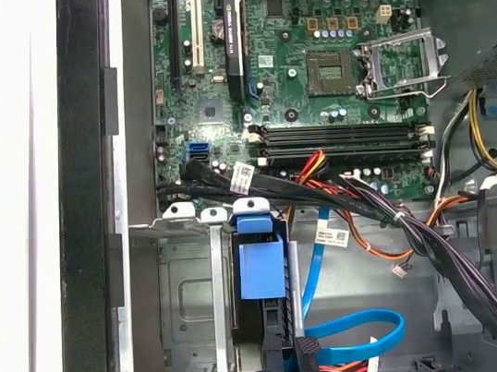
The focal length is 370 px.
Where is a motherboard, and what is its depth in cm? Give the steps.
Pixel: (261, 70)
Opposite edges: (153, 94), (407, 94)
Size in pixels = 407 - 153 = 254 px
Real size ~ 22.4 cm
Distance from the camera = focal length * real size / size in pixels = 370 * 22.4 / 254 = 32.6 cm
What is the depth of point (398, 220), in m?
0.25
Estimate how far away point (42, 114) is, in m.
0.33
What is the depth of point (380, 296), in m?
0.33
